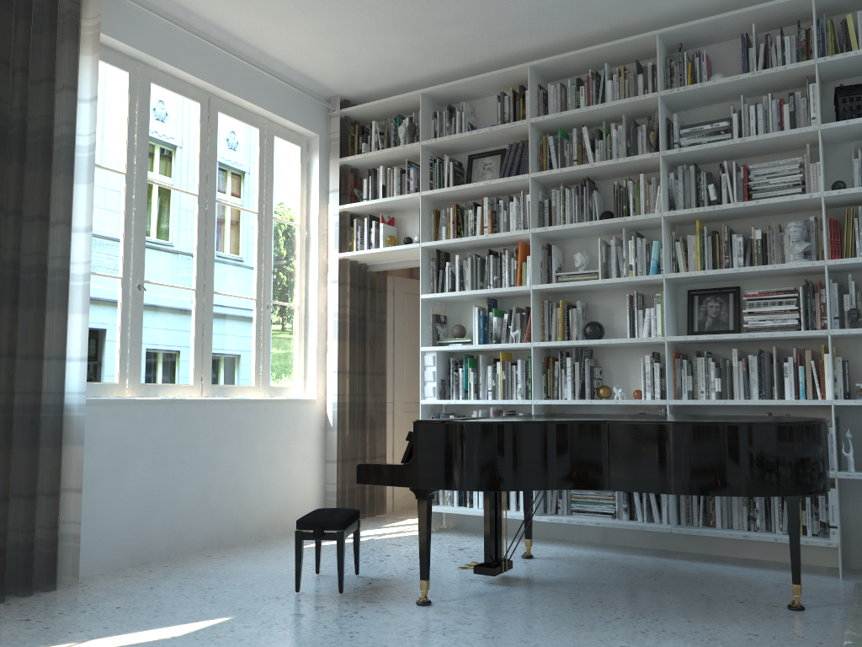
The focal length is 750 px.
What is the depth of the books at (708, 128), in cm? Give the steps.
Edges: (679, 129), (731, 126)
Real size: about 31.5 cm
Size in pixels = sqrt((731 - 679)^2 + (129 - 126)^2) = 52 px
Distance = focal length * real size / size in pixels = 750 * 31.5 / 52 = 454.3 cm
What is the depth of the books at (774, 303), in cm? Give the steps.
Edges: (746, 304), (796, 302)
Real size: about 28.5 cm
Size in pixels = sqrt((796 - 746)^2 + (304 - 302)^2) = 50 px
Distance = focal length * real size / size in pixels = 750 * 28.5 / 50 = 427.5 cm
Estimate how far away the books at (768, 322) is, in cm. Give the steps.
Edges: (745, 322), (799, 322)
Real size: about 30.9 cm
Size in pixels = 799 - 745 = 54 px
Distance = focal length * real size / size in pixels = 750 * 30.9 / 54 = 429.2 cm
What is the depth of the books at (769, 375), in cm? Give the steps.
Edges: (768, 352), (769, 399)
Real size: about 27.0 cm
Size in pixels = sqrt((769 - 768)^2 + (399 - 352)^2) = 47 px
Distance = focal length * real size / size in pixels = 750 * 27.0 / 47 = 430.9 cm
